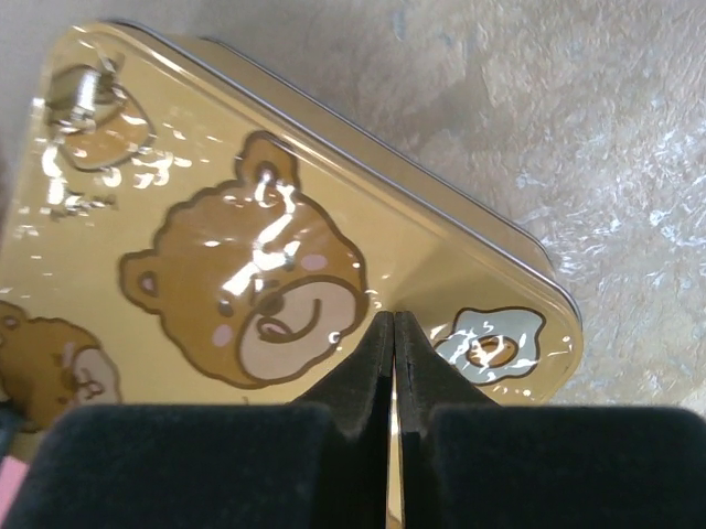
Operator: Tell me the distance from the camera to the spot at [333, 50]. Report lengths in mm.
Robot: ~183 millimetres.
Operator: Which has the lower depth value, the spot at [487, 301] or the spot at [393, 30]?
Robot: The spot at [487, 301].
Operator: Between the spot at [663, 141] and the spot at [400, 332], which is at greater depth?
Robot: The spot at [663, 141].
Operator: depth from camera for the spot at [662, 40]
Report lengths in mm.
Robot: ~158 millimetres.
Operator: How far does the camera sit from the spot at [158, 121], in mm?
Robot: ~144 millimetres.
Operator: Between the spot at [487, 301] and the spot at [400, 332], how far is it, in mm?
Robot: ~35 millimetres.
